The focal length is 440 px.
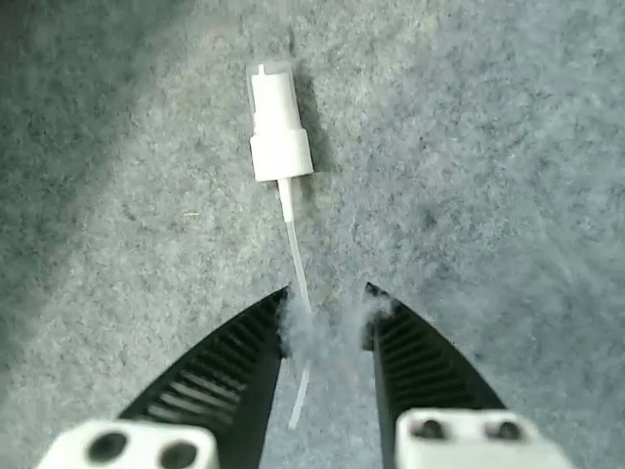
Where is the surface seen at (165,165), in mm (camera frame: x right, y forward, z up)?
(-65, 195, 31)

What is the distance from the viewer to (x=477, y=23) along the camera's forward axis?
0.526 feet

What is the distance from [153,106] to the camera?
0.189m

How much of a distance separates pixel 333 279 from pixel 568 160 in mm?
103

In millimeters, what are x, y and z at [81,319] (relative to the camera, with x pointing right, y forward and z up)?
(-117, 223, -42)

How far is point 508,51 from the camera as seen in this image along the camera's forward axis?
16.1cm

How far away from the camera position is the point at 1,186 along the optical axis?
0.696 ft

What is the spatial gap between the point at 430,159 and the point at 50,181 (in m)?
0.172

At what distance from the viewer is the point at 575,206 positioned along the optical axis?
16.9 cm

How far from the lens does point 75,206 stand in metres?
0.208

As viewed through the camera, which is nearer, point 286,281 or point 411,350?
point 411,350

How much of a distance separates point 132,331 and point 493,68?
19.9cm

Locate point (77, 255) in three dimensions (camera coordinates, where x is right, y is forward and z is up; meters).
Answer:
(-0.114, 0.214, -0.010)

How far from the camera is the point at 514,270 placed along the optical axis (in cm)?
17.9

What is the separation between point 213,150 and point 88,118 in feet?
0.193

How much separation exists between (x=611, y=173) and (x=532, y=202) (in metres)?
0.029

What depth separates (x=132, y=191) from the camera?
20.1cm

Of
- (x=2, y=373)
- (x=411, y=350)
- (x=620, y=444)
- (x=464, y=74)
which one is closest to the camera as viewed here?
(x=411, y=350)

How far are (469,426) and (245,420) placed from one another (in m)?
0.043

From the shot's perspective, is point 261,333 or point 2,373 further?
point 2,373

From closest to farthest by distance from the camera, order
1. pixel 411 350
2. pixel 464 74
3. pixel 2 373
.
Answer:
pixel 411 350
pixel 464 74
pixel 2 373

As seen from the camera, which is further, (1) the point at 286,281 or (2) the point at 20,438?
(2) the point at 20,438

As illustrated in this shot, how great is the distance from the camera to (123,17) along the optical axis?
0.182 meters
